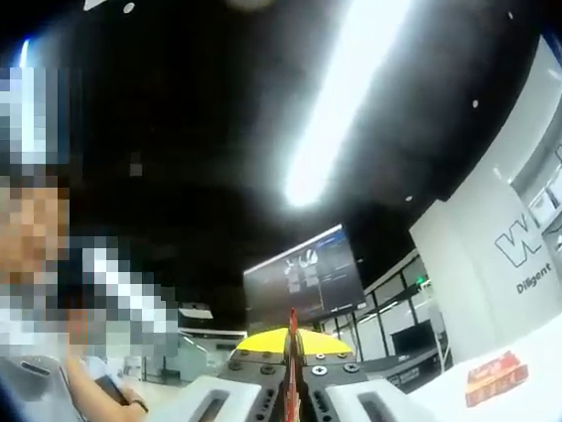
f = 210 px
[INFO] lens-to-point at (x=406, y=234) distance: 3.02 m
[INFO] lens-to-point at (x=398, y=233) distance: 2.98 m
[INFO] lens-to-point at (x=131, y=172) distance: 1.96 m
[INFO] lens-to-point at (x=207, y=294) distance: 3.98 m
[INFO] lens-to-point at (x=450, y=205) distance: 2.21 m
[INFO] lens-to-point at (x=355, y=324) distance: 4.64 m
